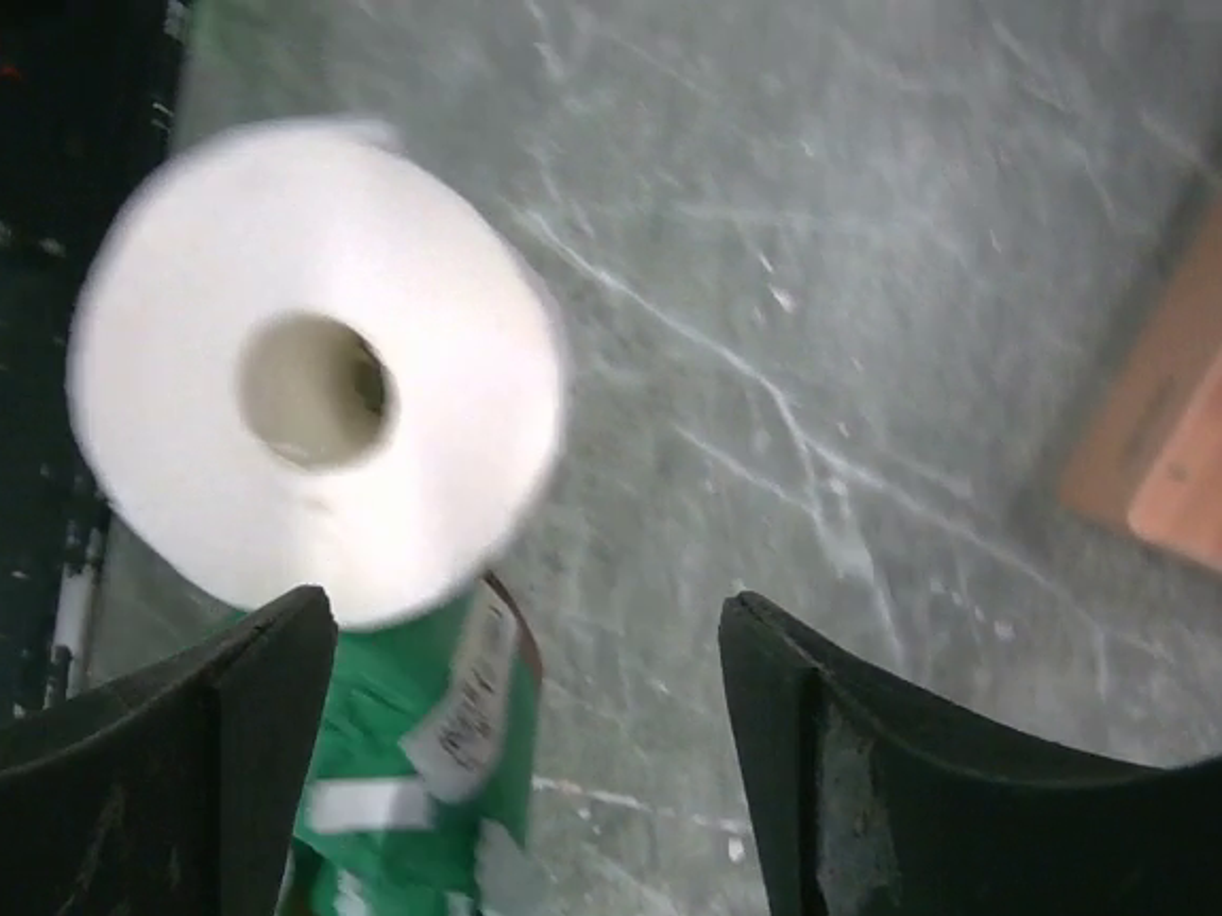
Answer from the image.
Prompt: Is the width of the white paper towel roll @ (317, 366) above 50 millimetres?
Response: Yes

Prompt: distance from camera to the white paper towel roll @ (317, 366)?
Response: 208 millimetres or so.

